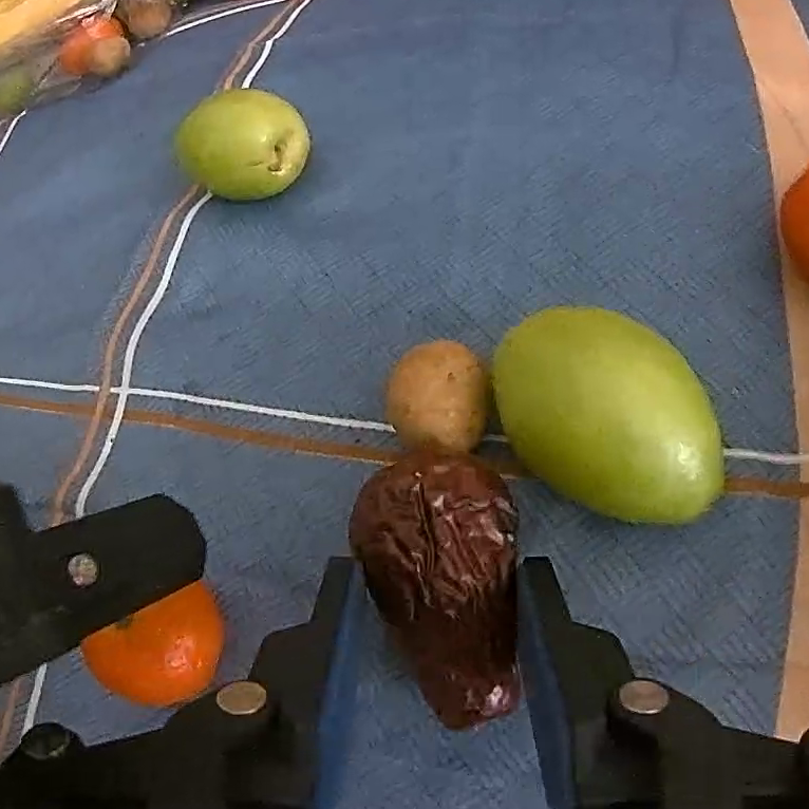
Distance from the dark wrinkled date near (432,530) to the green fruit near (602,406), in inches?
1.5
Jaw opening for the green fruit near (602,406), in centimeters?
4.2
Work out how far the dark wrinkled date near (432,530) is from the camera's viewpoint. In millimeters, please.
114
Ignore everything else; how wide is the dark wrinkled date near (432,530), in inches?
1.1
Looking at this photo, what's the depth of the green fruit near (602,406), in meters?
0.116
